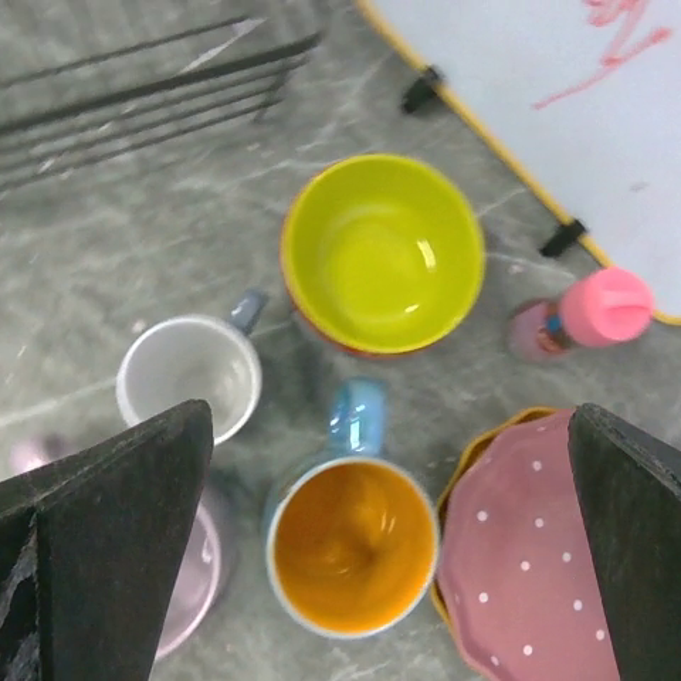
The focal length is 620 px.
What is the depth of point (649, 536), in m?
0.099
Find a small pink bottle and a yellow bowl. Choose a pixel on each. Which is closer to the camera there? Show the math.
Small pink bottle: pixel (600, 315), depth ≈ 33.7 cm
Yellow bowl: pixel (383, 254), depth ≈ 39.4 cm
Compare the depths: 33.7 < 39.4
Closer to the camera: small pink bottle
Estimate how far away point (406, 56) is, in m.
0.445
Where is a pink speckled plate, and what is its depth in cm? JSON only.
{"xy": [517, 573], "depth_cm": 40.7}
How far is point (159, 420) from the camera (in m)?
0.125
